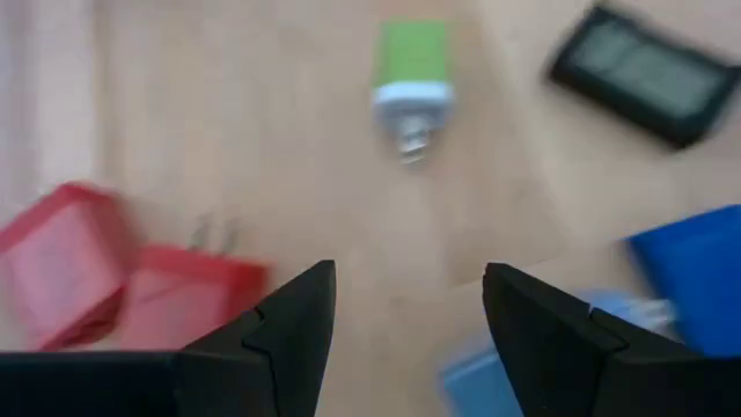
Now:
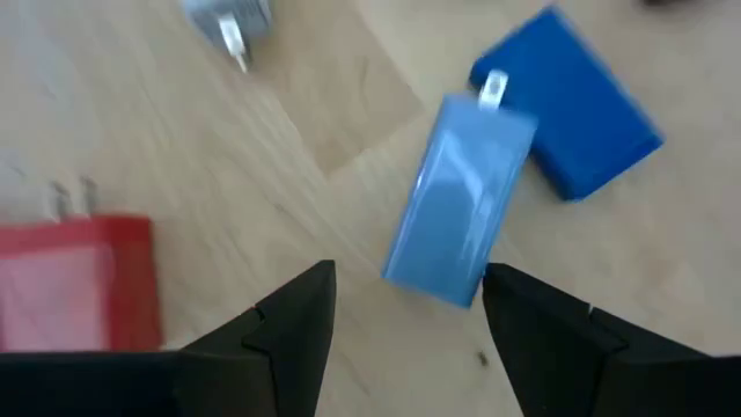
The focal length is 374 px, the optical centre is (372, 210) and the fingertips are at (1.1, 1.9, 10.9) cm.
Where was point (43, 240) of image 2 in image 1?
[180, 265]
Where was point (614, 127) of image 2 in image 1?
out of view
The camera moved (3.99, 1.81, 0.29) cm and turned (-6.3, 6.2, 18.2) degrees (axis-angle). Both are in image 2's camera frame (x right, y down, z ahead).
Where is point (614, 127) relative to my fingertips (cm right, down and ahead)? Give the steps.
Match in image 1: out of view, so can't triangulate
Depth ≈ 12.5 cm
Right of the camera = (x - centre x) · depth / focal length = (614 - 372) · 12.5 / 374 = 8.1 cm
Down from the camera = (y - centre y) · depth / focal length = (127 - 210) · 12.5 / 374 = -2.8 cm
From the fingertips = (right, down, depth) - fingertips = (8.1, -2.8, 12.5) - (1.1, 1.9, 10.9) = (7.0, -4.7, 1.6) cm
Would closing now pinch that exact spot? no
